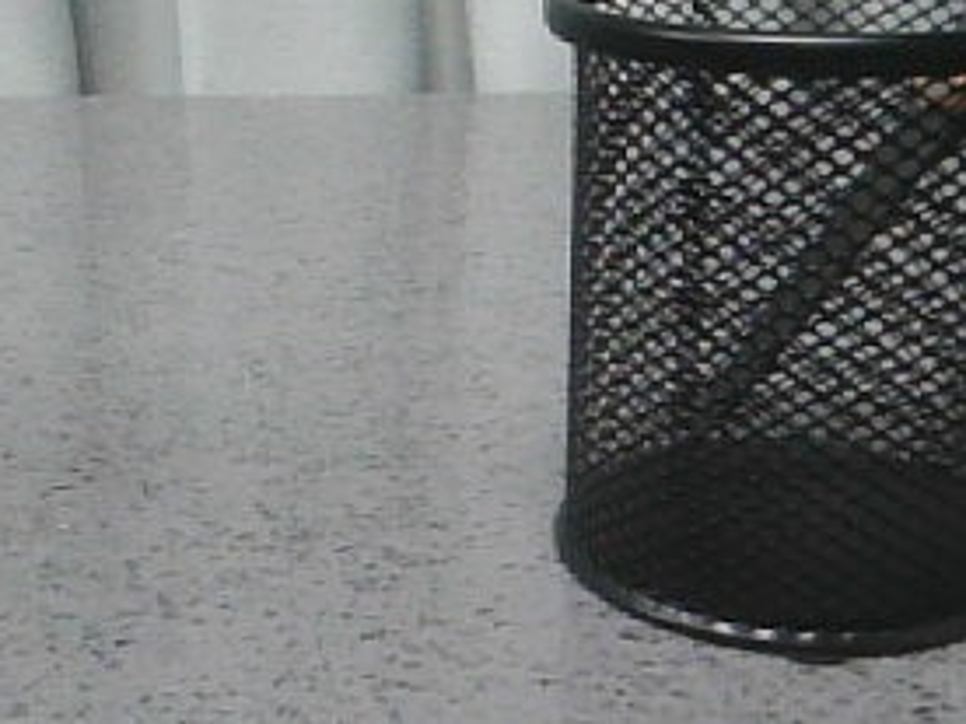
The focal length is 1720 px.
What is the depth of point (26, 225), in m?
0.69
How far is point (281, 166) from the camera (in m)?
0.69
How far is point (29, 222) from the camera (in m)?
0.69
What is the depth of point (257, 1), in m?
0.66
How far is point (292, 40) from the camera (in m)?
0.67
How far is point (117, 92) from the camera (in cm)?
71.7
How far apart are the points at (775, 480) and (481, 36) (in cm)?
45.3
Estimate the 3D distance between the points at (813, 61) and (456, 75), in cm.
50.8
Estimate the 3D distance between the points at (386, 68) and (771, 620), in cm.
45.5
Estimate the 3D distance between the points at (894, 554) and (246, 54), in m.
0.46
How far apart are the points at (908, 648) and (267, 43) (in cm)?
46.2
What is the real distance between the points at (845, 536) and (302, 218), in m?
0.46
